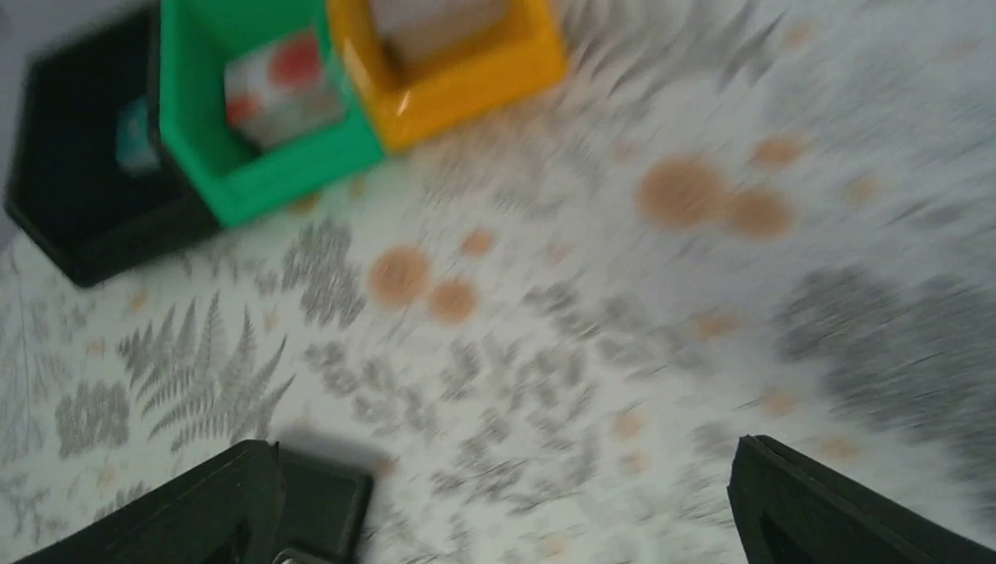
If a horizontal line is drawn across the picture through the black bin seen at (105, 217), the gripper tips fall below it.
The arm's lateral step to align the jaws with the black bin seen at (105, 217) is 12 inches to the left.
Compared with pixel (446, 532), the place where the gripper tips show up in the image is higher.
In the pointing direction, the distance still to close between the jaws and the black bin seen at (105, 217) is 11 inches.
